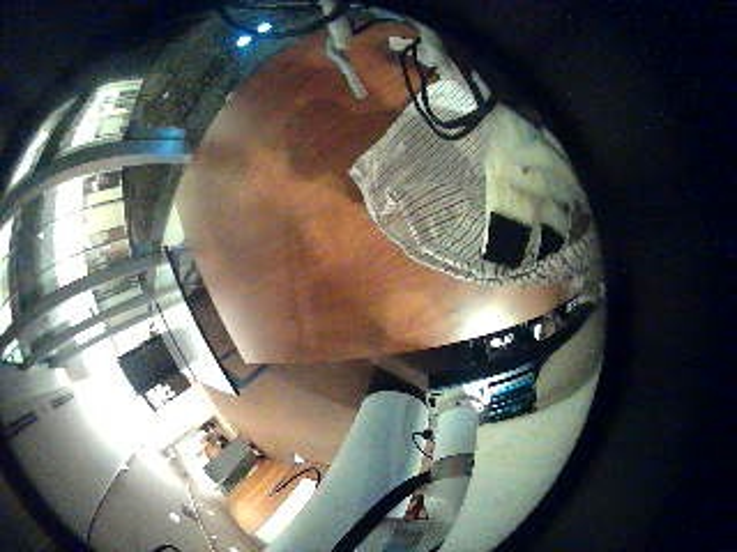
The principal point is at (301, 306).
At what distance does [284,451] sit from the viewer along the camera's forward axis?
121.18 inches

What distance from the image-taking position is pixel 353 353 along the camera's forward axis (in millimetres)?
282

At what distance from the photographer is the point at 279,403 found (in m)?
2.118

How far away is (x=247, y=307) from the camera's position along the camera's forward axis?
400 millimetres

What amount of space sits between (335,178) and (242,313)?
354 millimetres

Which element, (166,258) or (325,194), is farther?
(166,258)

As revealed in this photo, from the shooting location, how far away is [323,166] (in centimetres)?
19.4

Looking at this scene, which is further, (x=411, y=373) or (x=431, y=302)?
(x=411, y=373)

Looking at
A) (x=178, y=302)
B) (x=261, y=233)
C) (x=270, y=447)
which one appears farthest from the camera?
(x=270, y=447)

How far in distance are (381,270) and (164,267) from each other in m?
0.965

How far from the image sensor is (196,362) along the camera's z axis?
38.43 inches

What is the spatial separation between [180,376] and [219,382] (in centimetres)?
591.2

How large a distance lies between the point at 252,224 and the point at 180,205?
0.363 m

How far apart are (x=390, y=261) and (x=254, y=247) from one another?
0.792ft

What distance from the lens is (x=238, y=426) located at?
172.06 inches

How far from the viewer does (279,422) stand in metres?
2.410

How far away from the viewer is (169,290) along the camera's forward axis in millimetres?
798

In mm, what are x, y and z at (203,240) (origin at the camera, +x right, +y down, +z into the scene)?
(-259, -179, 413)

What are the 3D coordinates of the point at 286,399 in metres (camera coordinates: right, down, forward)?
(-0.159, 1.151, 1.966)

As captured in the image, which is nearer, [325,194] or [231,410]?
[325,194]

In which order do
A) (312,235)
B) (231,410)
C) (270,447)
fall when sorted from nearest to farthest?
(312,235)
(270,447)
(231,410)

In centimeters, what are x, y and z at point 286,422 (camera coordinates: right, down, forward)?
(-19.2, 173.0, 226.0)

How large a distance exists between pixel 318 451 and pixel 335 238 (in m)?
3.110
